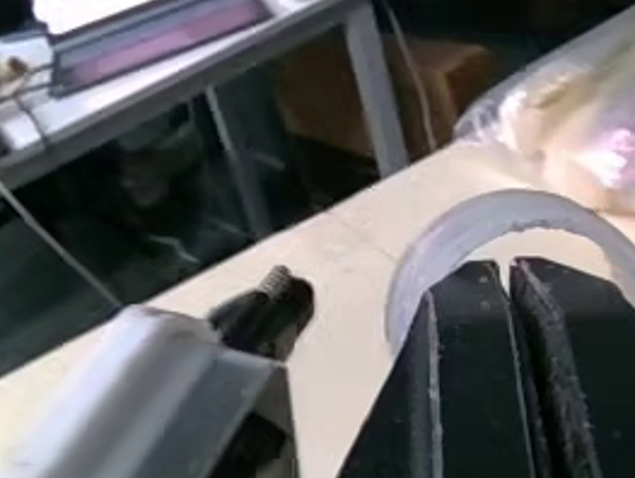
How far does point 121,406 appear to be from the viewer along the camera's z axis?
0.135 metres

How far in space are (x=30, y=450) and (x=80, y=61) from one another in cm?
150.8

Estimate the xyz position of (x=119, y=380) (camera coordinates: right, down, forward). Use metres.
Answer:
(-0.028, 0.020, 0.140)

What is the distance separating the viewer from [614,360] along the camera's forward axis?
0.071 metres

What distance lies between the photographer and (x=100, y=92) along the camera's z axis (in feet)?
4.631

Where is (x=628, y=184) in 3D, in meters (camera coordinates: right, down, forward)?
(0.183, -0.032, 0.548)

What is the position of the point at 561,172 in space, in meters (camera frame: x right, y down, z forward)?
(0.155, -0.042, 0.596)

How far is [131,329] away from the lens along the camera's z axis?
0.496 ft

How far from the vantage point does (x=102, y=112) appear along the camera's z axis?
135.2 centimetres

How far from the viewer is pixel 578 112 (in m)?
0.613

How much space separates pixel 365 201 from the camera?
2.373 ft

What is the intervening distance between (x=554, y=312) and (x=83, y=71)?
4.942 feet

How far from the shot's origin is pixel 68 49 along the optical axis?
164.7 cm

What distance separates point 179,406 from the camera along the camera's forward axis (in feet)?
0.446
